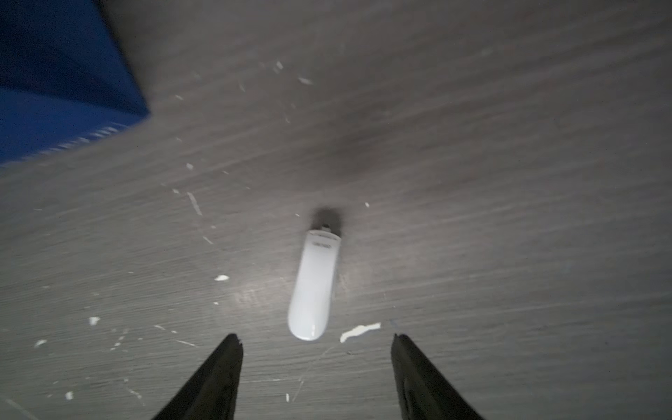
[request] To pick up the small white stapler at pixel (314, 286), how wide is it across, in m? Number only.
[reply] 0.022
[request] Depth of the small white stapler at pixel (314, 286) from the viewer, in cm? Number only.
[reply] 14.0
